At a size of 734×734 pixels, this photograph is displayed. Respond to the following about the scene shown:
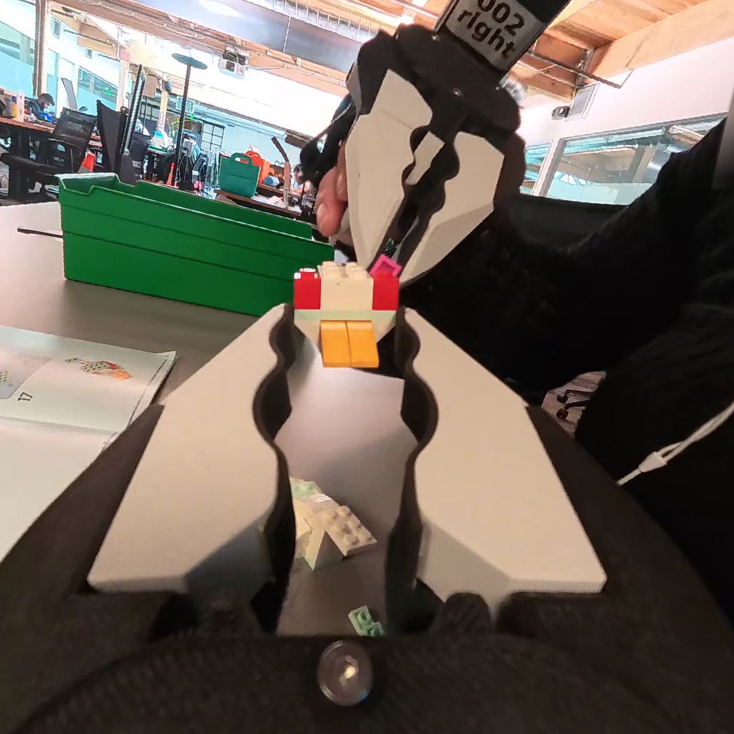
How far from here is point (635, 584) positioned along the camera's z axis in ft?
0.21

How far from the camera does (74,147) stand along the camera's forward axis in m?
3.79

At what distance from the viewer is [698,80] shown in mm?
4229

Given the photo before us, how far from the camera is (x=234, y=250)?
1.598ft

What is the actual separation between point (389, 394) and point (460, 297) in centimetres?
11.7

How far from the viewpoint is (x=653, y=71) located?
15.656 ft

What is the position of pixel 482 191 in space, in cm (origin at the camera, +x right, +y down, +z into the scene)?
(4.7, -7.2, 19.0)

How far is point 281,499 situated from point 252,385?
0.03 metres

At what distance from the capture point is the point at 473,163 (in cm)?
19.7

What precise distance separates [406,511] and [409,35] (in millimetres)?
221

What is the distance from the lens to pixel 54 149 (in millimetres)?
3840

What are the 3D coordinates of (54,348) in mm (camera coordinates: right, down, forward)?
(-221, -14, 316)

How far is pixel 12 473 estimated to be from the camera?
0.617 ft

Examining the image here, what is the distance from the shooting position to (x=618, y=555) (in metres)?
0.07

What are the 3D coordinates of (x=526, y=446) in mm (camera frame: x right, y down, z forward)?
(29, 14, 86)
